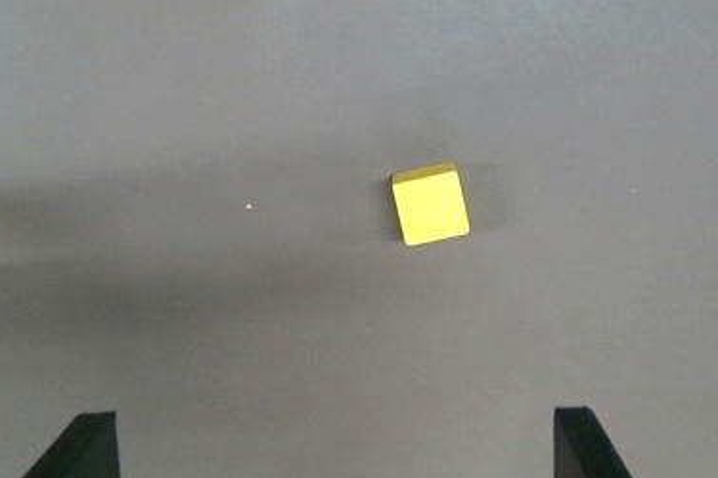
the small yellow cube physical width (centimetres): 5.3
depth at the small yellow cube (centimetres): 55.2
